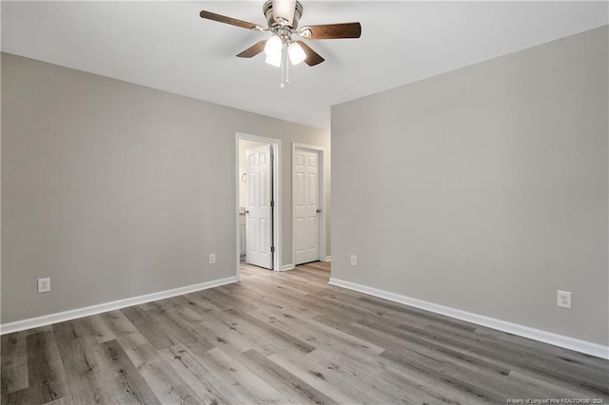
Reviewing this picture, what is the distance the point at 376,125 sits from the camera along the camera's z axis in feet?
11.7

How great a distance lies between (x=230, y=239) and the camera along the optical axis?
4.09 meters

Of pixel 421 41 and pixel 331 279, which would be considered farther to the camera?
pixel 331 279

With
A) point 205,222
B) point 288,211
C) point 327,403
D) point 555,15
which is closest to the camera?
point 327,403

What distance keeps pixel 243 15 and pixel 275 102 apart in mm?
1763

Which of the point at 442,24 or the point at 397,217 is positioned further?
the point at 397,217

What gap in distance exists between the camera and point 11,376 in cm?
193

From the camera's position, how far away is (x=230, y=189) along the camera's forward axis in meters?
4.09

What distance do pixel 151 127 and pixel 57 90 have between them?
0.85m

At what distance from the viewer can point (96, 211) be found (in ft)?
9.84

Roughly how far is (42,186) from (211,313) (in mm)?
1949

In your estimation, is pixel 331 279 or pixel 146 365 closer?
pixel 146 365

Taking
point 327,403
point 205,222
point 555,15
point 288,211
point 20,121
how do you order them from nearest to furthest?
point 327,403 < point 555,15 < point 20,121 < point 205,222 < point 288,211

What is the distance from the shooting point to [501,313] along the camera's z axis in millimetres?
2623

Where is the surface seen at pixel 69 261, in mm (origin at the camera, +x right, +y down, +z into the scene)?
(-2253, 571, 2846)

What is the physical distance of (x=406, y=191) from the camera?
3279 mm

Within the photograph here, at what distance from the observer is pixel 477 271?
2771 mm

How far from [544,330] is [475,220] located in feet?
3.32

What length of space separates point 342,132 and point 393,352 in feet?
8.73

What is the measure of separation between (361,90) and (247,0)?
6.16 feet

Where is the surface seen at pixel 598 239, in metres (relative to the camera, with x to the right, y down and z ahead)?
(2.17, 0.27, 2.19)

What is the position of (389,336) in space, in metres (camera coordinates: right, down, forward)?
(0.72, 1.13, 2.51)

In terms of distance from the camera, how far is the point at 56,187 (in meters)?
2.77
